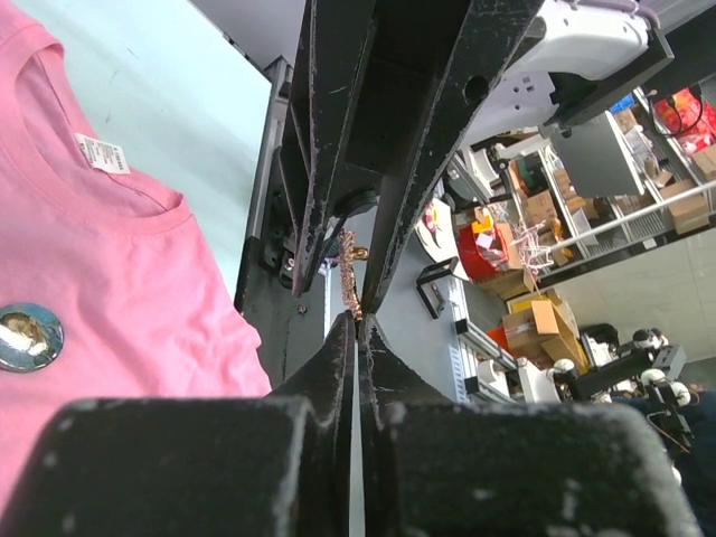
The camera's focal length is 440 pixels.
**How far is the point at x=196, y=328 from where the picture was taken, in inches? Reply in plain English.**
The distance between the lens and the point at x=196, y=328 is 14.5 inches.

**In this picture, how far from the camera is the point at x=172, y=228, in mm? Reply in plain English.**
The distance between the lens and the point at x=172, y=228 is 390 millimeters.

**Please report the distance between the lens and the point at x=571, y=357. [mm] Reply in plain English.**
The depth of the point at x=571, y=357 is 2800 millimeters.

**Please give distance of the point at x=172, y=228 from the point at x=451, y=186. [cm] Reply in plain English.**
The Euclidean distance from the point at x=172, y=228 to the point at x=451, y=186 measures 121.9 centimeters.

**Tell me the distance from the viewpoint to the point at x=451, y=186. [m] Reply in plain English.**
In this image, the depth of the point at x=451, y=186 is roughly 1.484 meters.

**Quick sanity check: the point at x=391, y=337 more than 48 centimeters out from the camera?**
yes

